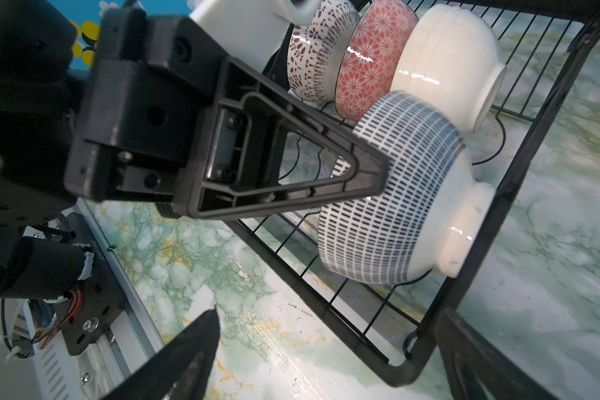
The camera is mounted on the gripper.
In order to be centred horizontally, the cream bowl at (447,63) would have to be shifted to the left.
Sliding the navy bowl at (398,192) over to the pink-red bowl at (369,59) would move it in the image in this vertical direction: up.
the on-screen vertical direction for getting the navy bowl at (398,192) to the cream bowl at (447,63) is up
